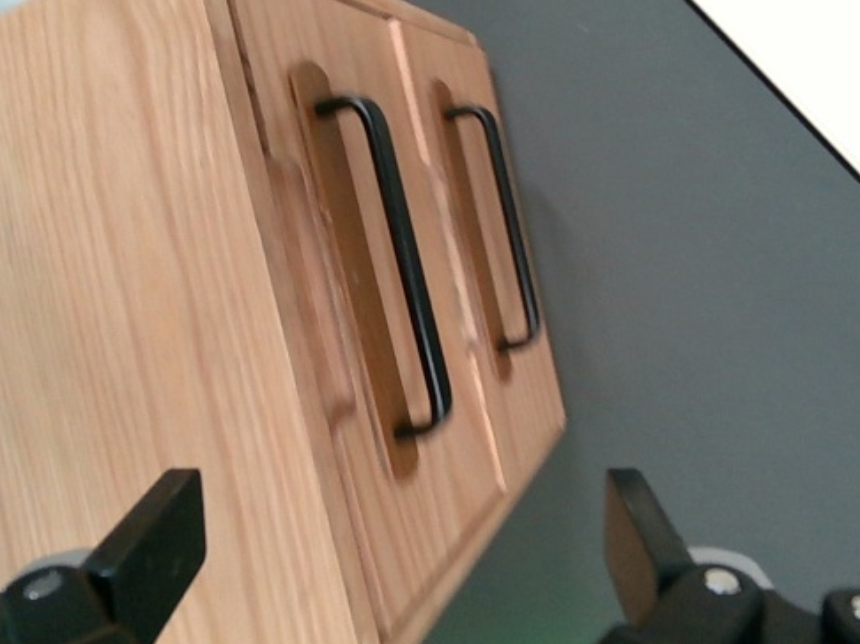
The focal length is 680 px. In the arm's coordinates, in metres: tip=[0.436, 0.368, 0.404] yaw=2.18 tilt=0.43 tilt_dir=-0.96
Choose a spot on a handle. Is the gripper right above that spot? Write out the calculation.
Handle: pixel (386, 167)
Spot straight below the gripper: (655, 245)
Offset right in the picture ≈ -0.083 m
Offset up in the picture ≈ 0.069 m
Picture right, in the arm's axes = (cos(yaw), sin(yaw)) = (cos(2.18), sin(2.18)) = (-0.572, 0.820)
Picture up, in the arm's axes = (-sin(yaw), cos(yaw)) = (-0.820, -0.572)
Move = offset right · picture right + offset up · picture up = -0.083 · (-0.572, 0.820) + 0.069 · (-0.820, -0.572) = (-0.009, -0.108) m
New position = tip + move = (0.436, 0.368) + (-0.009, -0.108) = (0.427, 0.260) m
Length of the move = √((-0.009)² + (-0.108)²) = 0.108 m
Lined up (within 0.02 m)? 0.108 ≥ 0.02, so no
